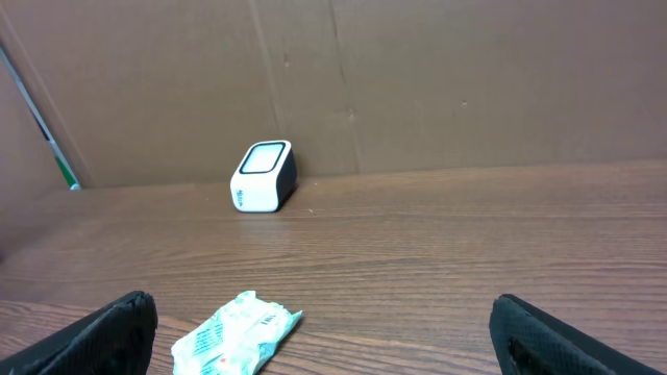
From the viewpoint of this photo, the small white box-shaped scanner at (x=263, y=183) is 562 mm away.
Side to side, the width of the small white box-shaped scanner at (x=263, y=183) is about 113 mm.
